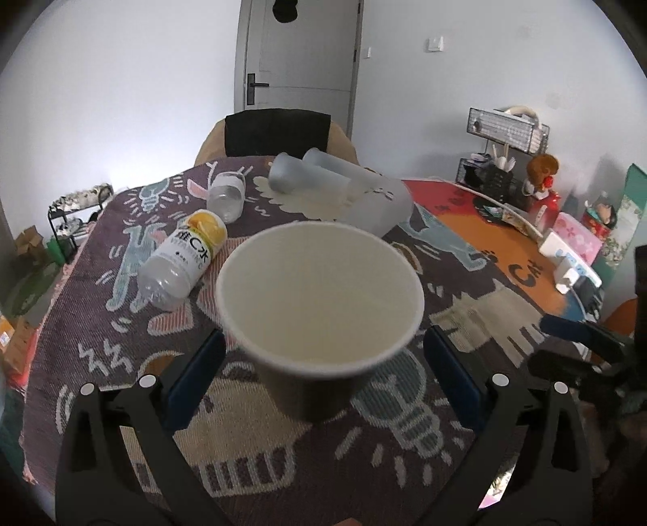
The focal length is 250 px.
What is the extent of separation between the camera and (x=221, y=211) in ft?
1.24

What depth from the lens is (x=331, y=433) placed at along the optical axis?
0.522 ft

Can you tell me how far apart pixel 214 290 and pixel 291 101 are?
1.70m

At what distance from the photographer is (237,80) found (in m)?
1.28

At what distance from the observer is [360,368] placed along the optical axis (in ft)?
0.24

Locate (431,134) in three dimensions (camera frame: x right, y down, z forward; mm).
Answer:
(532, -617, 1031)

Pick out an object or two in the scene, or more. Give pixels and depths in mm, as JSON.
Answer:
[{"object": "yellow label", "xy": [182, 255], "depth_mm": 233}, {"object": "chair", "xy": [279, 134], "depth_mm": 646}]

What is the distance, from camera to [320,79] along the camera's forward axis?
4.801 feet

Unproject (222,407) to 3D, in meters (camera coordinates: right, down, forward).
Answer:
(-0.082, 0.120, 0.165)

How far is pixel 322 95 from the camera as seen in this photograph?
1553 millimetres

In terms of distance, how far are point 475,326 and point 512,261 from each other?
0.25 metres

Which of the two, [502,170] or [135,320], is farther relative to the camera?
[502,170]

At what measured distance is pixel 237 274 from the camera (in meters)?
0.10

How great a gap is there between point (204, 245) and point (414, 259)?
28.7 cm

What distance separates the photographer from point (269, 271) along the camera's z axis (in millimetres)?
122

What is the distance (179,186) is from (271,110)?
377 millimetres

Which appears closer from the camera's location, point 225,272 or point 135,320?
point 225,272

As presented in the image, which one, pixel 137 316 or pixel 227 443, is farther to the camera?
pixel 137 316
